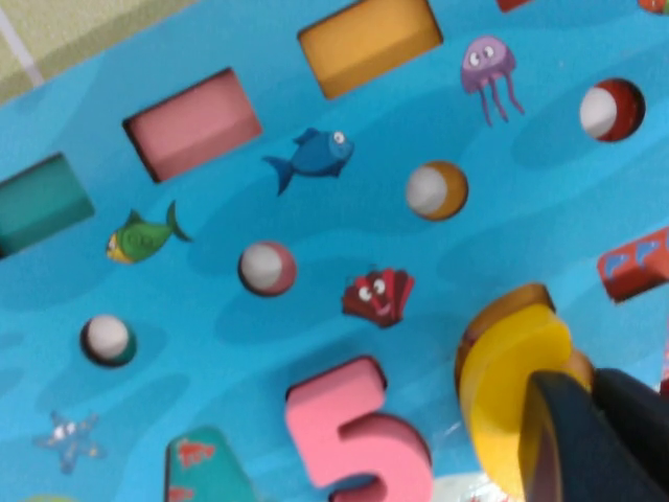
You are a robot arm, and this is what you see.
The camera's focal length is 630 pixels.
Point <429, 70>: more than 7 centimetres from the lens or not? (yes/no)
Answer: yes
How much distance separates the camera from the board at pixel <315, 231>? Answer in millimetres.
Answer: 127 millimetres
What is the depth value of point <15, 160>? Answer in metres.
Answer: 0.126 metres
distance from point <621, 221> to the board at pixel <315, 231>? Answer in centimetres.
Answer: 6.0 centimetres
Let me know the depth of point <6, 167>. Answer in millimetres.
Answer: 126 millimetres
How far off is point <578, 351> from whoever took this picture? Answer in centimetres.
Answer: 13.1 centimetres
